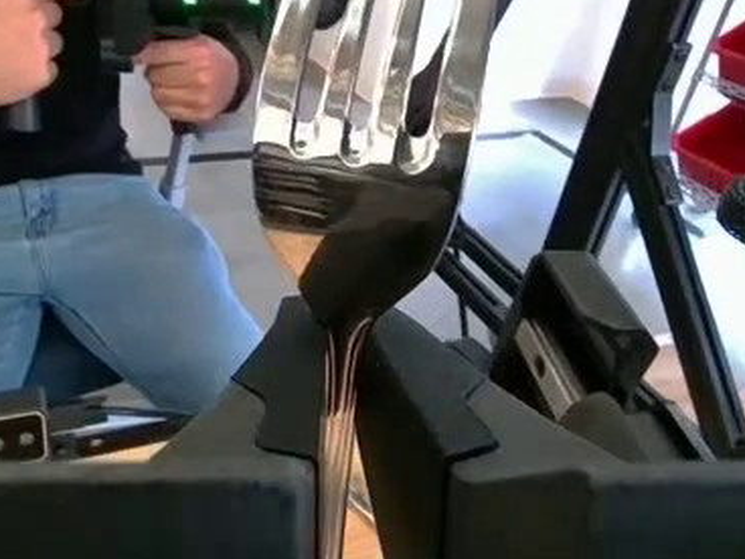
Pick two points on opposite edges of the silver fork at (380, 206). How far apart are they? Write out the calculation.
Real size ≈ 2.5 cm
Opposite edges: (253, 184), (455, 219)
Apparent size = √((455 - 253)² + (219 - 184)²) = 205 px
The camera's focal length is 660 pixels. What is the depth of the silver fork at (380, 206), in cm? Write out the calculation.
Depth = focal length · real size / apparent size = 660 · 2.5 / 205 = 8.0 cm
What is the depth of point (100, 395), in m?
0.883
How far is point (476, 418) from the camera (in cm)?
6.5
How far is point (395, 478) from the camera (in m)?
0.075
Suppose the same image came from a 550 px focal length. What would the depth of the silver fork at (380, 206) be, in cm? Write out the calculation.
Depth = focal length · real size / apparent size = 550 · 2.5 / 205 = 6.7 cm
